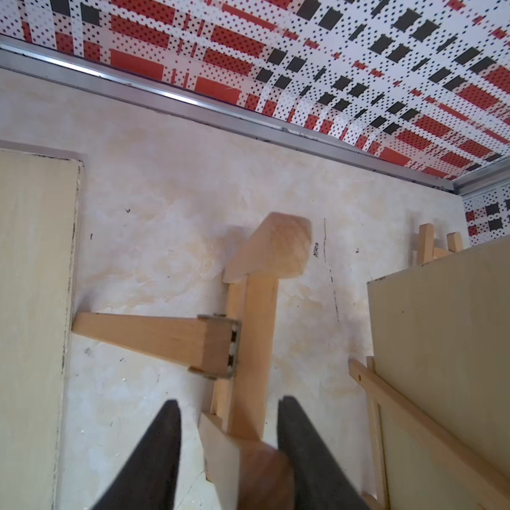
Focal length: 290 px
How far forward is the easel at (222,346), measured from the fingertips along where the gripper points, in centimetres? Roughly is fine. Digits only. 2
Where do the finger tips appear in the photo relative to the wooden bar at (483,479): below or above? above
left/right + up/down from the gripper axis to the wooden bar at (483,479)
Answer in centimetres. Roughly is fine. right by 16, then down by 11
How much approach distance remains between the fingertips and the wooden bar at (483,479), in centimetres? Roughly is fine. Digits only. 3
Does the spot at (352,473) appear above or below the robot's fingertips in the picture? below
